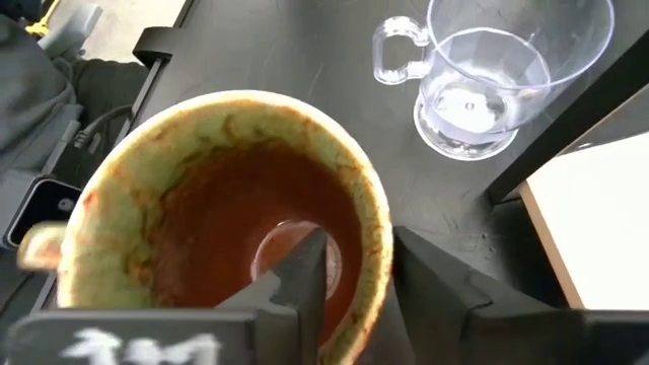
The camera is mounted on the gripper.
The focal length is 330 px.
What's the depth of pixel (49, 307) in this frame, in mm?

~214 mm

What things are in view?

two cups, a dark table, gripper fingers, grey fabric, a cable

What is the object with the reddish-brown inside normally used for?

holding drinks

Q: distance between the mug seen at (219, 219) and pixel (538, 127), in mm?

~197 mm

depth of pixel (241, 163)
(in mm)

~138 mm

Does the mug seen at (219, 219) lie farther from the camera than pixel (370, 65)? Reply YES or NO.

NO

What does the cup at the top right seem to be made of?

clear plastic or glass

